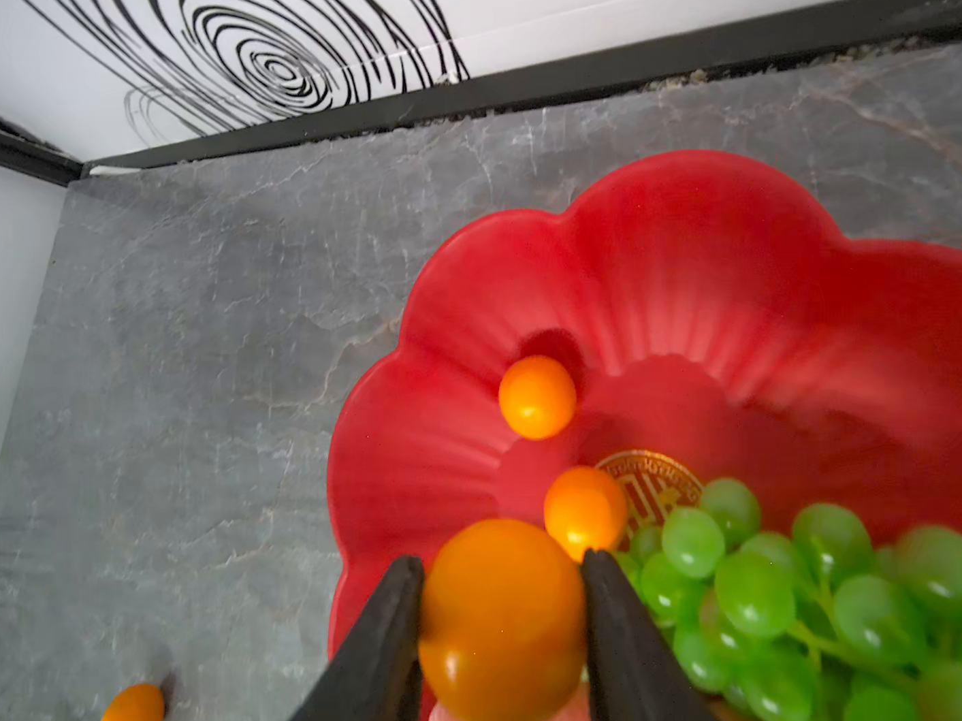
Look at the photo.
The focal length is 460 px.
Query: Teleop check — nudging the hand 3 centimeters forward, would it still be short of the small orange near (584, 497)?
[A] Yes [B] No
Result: [A] Yes
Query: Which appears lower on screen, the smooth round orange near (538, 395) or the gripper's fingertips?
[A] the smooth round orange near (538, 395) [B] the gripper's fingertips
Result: [B] the gripper's fingertips
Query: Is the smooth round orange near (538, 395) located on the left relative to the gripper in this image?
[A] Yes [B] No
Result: [B] No
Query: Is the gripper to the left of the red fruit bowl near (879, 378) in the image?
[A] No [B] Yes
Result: [B] Yes
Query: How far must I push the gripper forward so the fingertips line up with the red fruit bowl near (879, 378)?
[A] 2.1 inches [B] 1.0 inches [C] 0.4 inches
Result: [A] 2.1 inches
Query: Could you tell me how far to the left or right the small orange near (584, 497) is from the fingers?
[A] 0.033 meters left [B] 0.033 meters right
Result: [B] 0.033 meters right
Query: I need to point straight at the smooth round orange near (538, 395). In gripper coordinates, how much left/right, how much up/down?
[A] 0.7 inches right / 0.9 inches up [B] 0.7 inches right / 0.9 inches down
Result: [B] 0.7 inches right / 0.9 inches down
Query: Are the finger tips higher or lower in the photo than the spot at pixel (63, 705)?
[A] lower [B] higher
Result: [B] higher
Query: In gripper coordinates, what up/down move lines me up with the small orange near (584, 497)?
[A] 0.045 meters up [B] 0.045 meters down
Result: [B] 0.045 meters down
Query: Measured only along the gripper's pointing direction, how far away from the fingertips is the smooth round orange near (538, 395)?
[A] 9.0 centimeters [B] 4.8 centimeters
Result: [A] 9.0 centimeters
